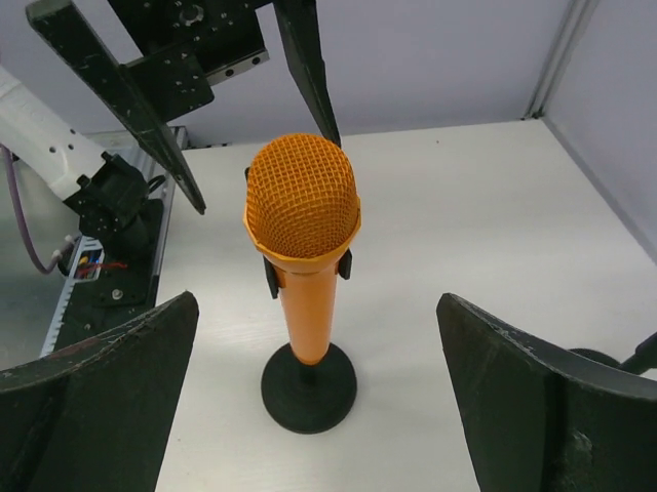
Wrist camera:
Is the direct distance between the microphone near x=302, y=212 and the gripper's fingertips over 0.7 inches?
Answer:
Yep
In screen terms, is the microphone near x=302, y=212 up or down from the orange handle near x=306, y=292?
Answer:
Up
